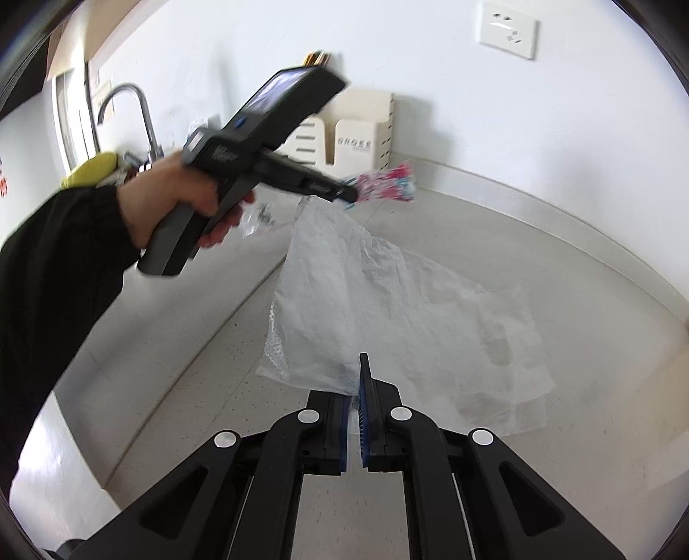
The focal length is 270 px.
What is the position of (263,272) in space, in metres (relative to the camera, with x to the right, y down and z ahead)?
(-0.083, -0.025, 0.254)

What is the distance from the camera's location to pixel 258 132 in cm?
14.9

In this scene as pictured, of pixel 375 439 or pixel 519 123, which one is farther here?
pixel 519 123

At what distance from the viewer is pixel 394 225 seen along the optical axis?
0.325 metres

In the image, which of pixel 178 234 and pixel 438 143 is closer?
pixel 178 234

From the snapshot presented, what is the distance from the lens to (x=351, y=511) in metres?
0.114

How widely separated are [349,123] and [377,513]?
0.464 meters

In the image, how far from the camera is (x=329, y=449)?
0.213 ft

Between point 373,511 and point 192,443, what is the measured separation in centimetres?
12.1

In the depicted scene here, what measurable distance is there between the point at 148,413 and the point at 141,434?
0.018 metres

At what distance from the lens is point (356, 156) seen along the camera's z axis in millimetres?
389

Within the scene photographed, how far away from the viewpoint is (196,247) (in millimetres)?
194

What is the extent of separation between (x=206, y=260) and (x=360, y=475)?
10.21 inches

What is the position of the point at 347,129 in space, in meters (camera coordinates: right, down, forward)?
(0.000, -0.266, 0.361)

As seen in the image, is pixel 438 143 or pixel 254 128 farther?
pixel 438 143

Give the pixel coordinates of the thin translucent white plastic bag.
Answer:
(388,302)

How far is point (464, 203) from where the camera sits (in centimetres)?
39.9

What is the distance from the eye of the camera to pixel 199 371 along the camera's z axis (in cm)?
17.3
